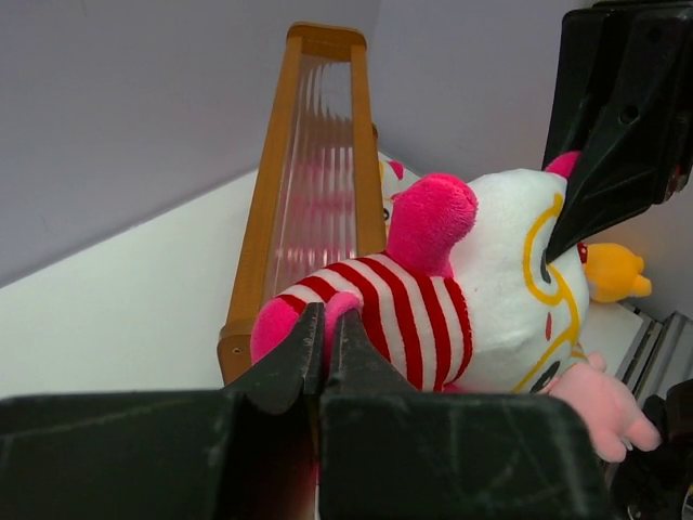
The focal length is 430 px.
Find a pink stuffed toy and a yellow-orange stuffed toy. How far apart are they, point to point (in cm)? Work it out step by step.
Pink stuffed toy: pixel (462, 303), depth ≈ 17.4 cm
Yellow-orange stuffed toy: pixel (614, 268), depth ≈ 66.4 cm
Difference in the image plane ≈ 37.3 cm
Depth difference = 66.4 − 17.4 = 49.0 cm
Straight-line distance = √(difference in the image plane² + depth difference²) = √(37.3² + 49.0²) = 61.6 cm
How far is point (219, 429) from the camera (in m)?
0.034
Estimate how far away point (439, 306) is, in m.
0.166
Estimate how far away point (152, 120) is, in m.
0.610
